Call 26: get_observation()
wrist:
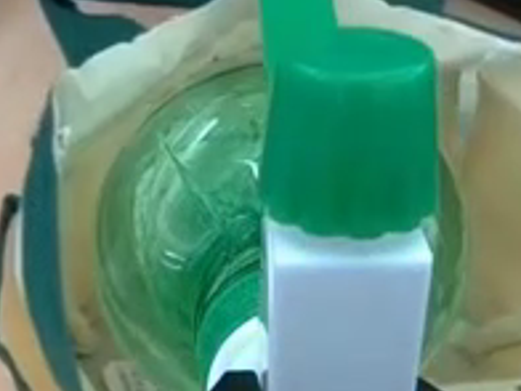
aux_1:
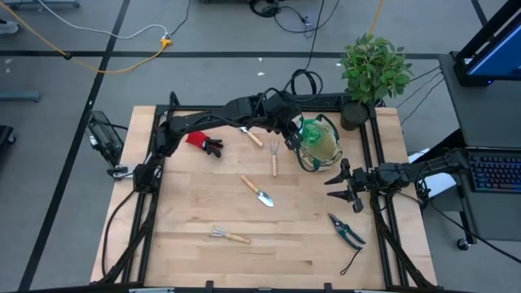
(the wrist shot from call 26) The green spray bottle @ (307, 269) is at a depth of 7.4 cm.
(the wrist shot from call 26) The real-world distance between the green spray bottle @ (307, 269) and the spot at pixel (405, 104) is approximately 1.6 cm.
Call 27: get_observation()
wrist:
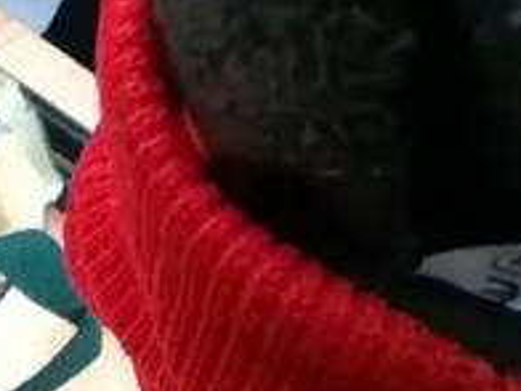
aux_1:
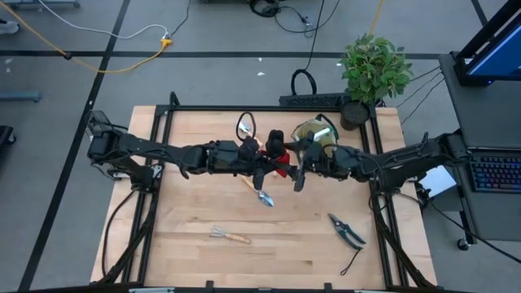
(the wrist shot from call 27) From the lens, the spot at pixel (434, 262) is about 7.4 cm away.
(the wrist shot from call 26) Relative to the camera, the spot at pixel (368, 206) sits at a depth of 7.4 cm.
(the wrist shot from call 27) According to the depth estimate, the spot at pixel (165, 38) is 7.6 cm from the camera.
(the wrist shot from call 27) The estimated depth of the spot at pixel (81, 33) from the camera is 88.0 cm.
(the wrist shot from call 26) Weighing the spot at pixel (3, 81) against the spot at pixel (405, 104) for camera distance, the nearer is the spot at pixel (405, 104).
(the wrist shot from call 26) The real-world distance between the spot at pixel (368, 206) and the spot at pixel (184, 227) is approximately 7.0 cm.
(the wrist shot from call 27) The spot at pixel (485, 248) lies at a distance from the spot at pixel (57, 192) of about 26.3 cm.
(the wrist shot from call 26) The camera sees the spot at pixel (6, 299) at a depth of 23.8 cm.
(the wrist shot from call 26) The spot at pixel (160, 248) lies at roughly 14.2 cm from the camera.
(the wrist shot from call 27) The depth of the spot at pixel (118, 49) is 8.0 cm.
